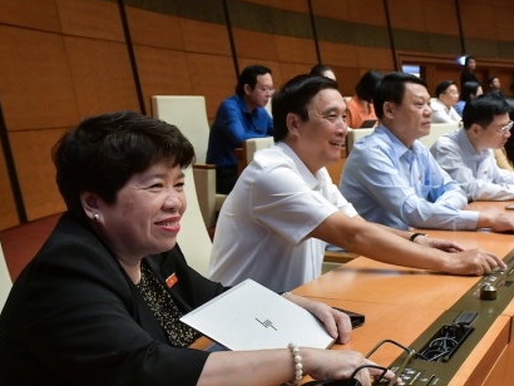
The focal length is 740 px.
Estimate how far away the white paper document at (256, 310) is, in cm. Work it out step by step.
Opposite edges: (180, 318), (333, 343)
True size: about 24.4 cm
Size in pixels = sqrt((333 - 180)^2 + (343 - 318)^2) = 155 px
Depth = focal length * true size / size in pixels = 740 * 24.4 / 155 = 116.5 cm
